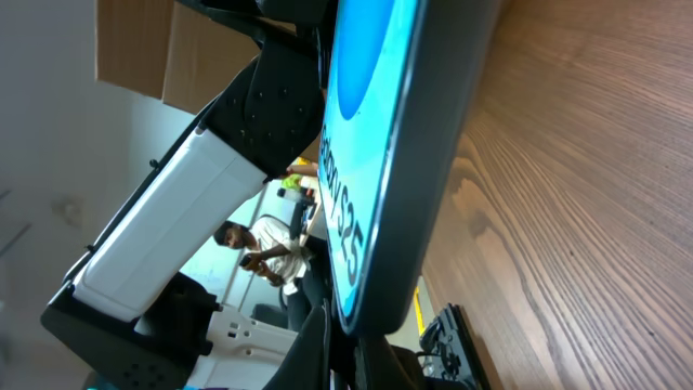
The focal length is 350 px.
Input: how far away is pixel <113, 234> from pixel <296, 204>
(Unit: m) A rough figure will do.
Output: about 2.32 m
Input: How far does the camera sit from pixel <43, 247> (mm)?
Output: about 2980 mm
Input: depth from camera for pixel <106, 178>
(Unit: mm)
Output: about 2867 mm
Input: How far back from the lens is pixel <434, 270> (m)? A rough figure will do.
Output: about 0.65 m
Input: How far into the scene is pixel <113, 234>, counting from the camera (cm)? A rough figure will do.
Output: about 25 cm
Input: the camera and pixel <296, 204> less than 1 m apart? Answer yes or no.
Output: no
